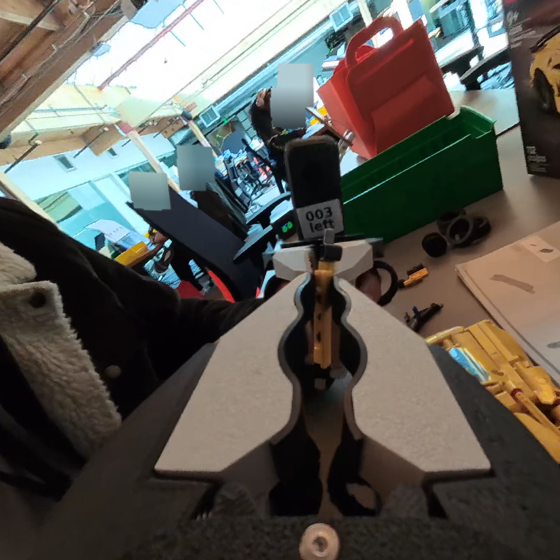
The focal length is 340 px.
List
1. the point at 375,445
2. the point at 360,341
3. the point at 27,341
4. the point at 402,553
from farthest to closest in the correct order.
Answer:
the point at 27,341 → the point at 360,341 → the point at 375,445 → the point at 402,553

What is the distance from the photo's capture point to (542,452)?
5.6cm

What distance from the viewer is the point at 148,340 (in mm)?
433

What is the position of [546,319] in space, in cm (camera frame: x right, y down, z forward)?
(23.7, 3.6, 26.4)

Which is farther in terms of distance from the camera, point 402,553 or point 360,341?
point 360,341

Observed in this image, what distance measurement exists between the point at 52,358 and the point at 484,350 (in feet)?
1.134

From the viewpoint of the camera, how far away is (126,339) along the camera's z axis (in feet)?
1.286

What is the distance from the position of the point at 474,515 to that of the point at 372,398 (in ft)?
0.098

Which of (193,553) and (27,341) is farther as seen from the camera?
(27,341)

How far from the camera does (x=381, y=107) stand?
3.263ft

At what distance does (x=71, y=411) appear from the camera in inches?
11.69

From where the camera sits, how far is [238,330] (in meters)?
0.102

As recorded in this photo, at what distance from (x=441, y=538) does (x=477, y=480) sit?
0.016 meters

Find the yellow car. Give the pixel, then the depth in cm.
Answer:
[541, 425], 14.9 cm

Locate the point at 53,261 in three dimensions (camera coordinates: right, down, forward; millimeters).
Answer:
(-216, -13, 371)

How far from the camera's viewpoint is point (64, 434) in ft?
0.974

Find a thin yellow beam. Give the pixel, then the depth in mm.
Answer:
[322, 319], 137 mm

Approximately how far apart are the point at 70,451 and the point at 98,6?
533.6cm

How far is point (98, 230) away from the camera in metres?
3.910
